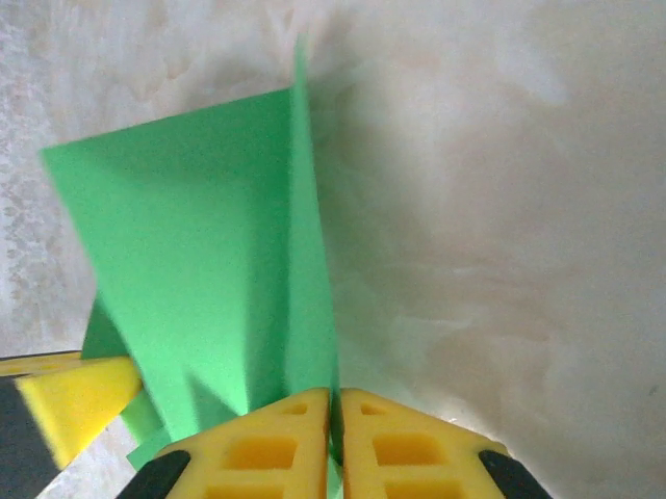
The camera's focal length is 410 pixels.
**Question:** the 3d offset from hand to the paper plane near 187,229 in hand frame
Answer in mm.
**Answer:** Left 42 mm, then up 28 mm, then forward 39 mm

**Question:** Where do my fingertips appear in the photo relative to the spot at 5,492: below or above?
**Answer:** Above

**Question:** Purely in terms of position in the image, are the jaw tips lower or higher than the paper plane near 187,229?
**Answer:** Lower

